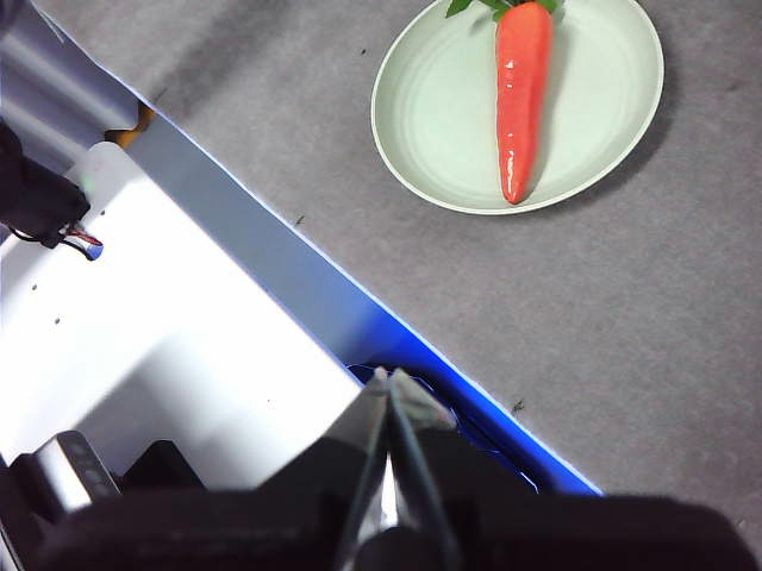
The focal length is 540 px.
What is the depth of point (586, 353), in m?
0.330
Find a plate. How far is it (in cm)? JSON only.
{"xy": [435, 92], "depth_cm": 42.1}
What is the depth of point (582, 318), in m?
0.337
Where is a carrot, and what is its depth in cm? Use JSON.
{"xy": [525, 24], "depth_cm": 36.6}
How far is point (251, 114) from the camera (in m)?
0.476
